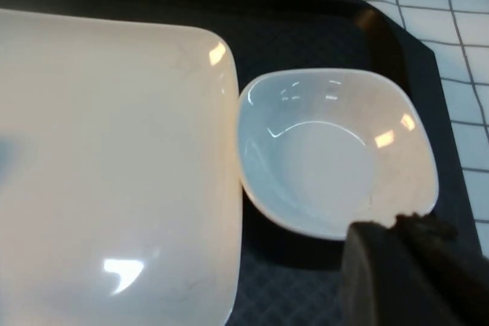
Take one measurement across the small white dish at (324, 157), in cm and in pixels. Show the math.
True size: about 12.4 cm
Opposite edges: (241, 164), (429, 142)
Size in the image = sqrt((429 - 241)^2 + (164 - 142)^2) = 189 px
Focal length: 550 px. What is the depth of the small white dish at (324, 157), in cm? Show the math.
Distance from the camera = focal length * true size / size in the image = 550 * 12.4 / 189 = 36.1 cm
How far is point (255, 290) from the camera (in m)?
0.334
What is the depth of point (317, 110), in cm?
39.2
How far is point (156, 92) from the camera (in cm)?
40.6
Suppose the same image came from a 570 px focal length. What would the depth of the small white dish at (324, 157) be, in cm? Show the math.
Distance from the camera = focal length * true size / size in the image = 570 * 12.4 / 189 = 37.4 cm
